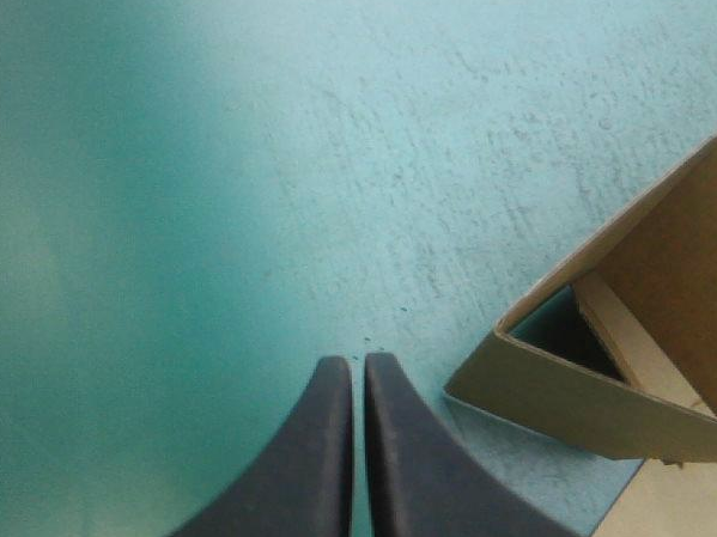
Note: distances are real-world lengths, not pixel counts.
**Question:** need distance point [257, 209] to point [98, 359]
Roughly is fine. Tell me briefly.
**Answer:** The distance of point [257, 209] from point [98, 359] is about 5 inches.

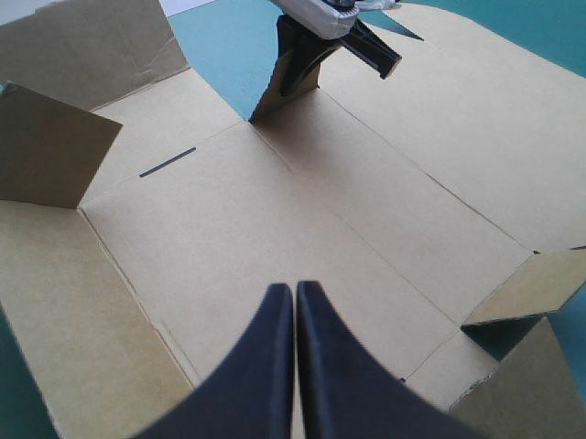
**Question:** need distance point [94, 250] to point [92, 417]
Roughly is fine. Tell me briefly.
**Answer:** The distance of point [94, 250] from point [92, 417] is about 7 inches.

